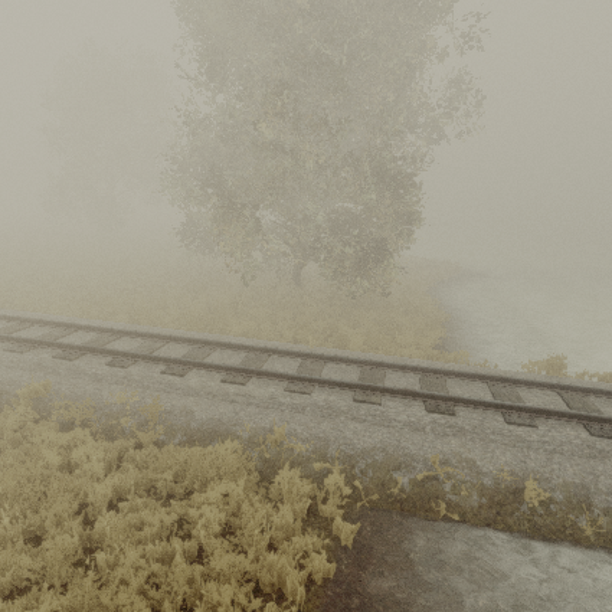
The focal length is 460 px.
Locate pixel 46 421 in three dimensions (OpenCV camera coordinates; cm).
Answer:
(-484, 216, 811)

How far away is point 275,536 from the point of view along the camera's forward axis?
5901mm

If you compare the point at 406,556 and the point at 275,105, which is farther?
the point at 275,105

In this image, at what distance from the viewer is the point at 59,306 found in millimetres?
16281

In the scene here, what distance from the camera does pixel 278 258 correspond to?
23655 millimetres

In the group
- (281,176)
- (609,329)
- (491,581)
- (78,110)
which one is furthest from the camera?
(78,110)

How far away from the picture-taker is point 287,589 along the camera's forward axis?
524 centimetres

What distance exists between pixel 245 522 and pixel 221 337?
7.73 meters

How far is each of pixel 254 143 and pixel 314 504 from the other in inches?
499

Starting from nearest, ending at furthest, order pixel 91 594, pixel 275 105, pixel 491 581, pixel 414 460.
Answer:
pixel 91 594, pixel 491 581, pixel 414 460, pixel 275 105

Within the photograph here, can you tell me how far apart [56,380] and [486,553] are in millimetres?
8633

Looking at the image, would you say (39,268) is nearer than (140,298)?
No

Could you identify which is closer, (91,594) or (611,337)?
(91,594)

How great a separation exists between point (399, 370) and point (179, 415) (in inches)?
204

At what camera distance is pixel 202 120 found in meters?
17.1

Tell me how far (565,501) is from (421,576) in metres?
2.74

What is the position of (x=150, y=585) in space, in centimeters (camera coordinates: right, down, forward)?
(-181, 325, 503)

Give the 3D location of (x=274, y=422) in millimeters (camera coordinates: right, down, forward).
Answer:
(-579, 2068, 7957)

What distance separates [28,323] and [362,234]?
40.1ft

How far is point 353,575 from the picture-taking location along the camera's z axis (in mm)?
5706
